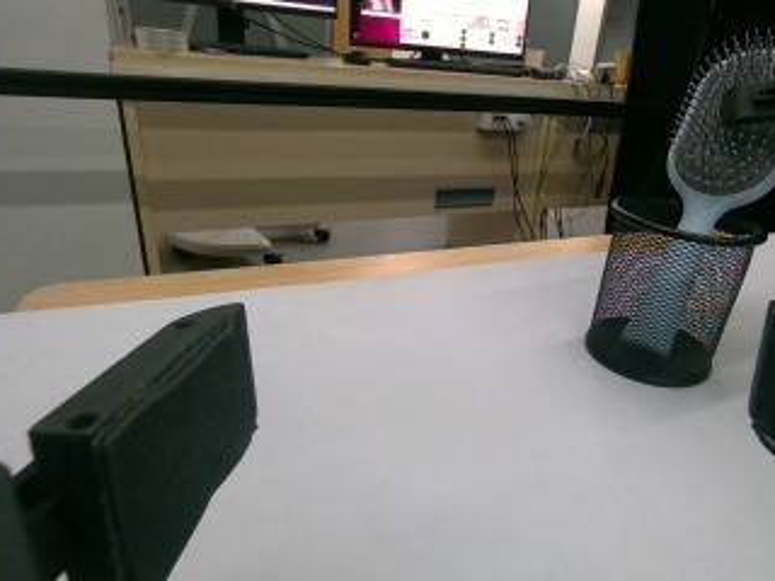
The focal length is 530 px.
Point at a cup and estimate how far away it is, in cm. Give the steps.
Location: (672, 269)
Endpoints: (605, 277), (729, 310)
Size in pixels = sqrt((729 - 605)^2 + (310 - 277)^2) = 128 px
Real size: about 7.3 cm
Depth = focal length * real size / size in pixels = 530 * 7.3 / 128 = 30.2 cm
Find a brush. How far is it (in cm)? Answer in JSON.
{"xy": [727, 158], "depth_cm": 33.0}
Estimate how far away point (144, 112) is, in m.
1.186
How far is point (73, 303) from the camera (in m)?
0.393
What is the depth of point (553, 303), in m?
0.421
